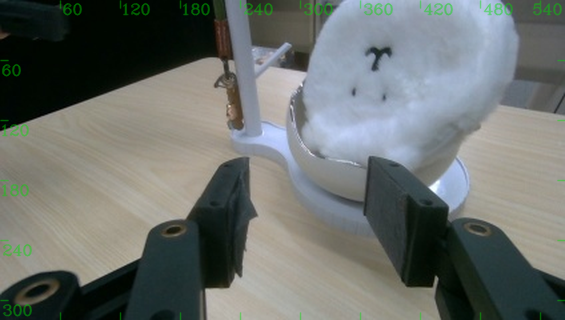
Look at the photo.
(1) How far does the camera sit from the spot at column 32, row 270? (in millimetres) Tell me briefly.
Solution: About 218 mm from the camera.
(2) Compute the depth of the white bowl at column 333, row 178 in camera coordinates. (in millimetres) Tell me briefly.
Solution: I'd say 206 mm.
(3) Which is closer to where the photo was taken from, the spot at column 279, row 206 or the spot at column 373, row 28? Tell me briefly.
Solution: the spot at column 373, row 28
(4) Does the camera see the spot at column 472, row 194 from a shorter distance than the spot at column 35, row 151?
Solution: yes
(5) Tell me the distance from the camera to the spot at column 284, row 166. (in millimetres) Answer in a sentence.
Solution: The camera is 302 mm from the spot at column 284, row 166.
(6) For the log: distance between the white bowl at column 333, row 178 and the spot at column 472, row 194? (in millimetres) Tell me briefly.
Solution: approx 148 mm
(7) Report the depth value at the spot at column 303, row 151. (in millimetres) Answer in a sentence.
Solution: The camera is 215 mm from the spot at column 303, row 151.
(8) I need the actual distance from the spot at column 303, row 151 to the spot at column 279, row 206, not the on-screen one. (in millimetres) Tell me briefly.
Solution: approx 68 mm
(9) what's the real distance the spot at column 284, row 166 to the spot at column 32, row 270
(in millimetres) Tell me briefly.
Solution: I'd say 223 mm.
